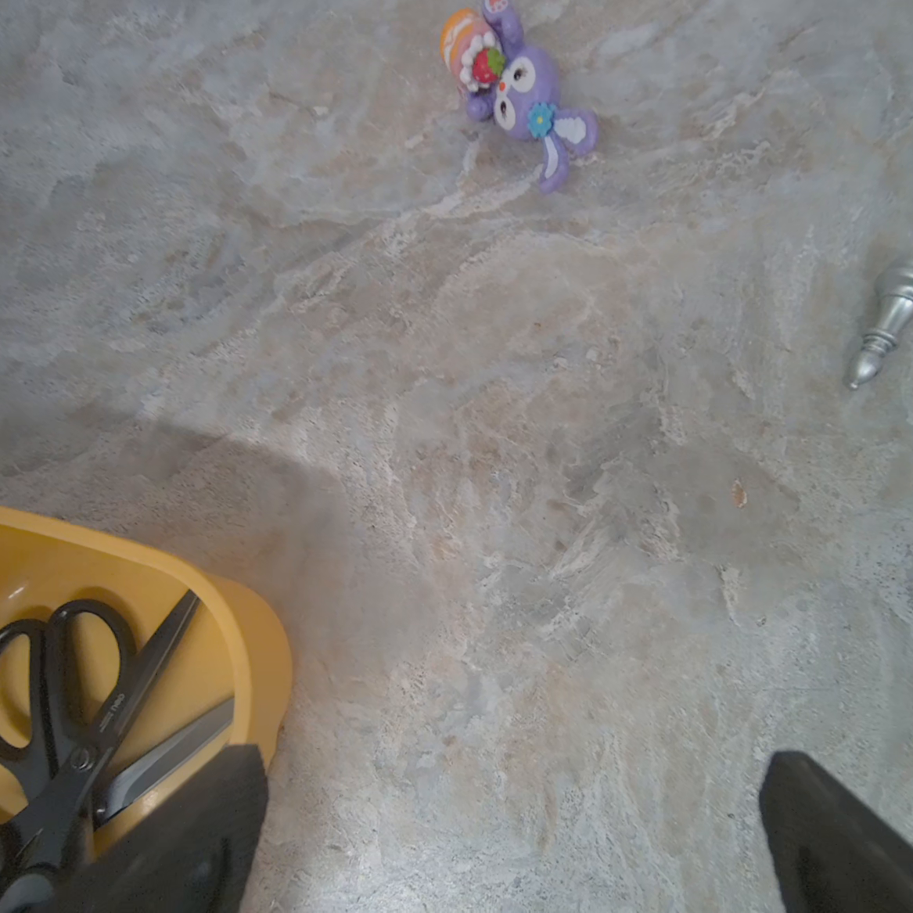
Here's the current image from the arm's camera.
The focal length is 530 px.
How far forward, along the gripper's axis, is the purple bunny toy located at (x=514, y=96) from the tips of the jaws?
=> 0.245 m forward.
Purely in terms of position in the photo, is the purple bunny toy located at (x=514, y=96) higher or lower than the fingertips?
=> Higher.
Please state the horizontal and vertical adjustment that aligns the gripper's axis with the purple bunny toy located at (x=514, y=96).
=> 0.001 m left, then 0.125 m up.
